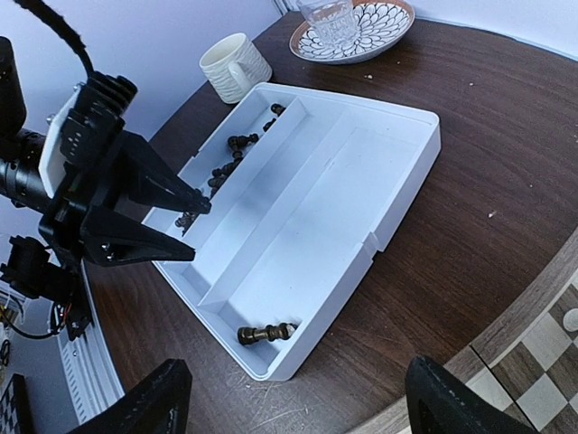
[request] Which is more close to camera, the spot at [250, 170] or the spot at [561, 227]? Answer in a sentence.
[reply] In the depth comparison of the spot at [250, 170] and the spot at [561, 227], the closer one is the spot at [561, 227].
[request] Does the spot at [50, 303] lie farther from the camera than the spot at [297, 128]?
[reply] Yes.
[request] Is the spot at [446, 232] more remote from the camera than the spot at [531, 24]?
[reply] No.
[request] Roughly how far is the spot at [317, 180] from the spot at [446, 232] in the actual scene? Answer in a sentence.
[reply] A straight line from the spot at [317, 180] to the spot at [446, 232] would be 15cm long.
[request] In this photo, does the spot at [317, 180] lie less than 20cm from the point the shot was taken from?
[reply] No.
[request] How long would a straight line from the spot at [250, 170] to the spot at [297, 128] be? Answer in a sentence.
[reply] The segment joining the spot at [250, 170] and the spot at [297, 128] has a length of 8cm.
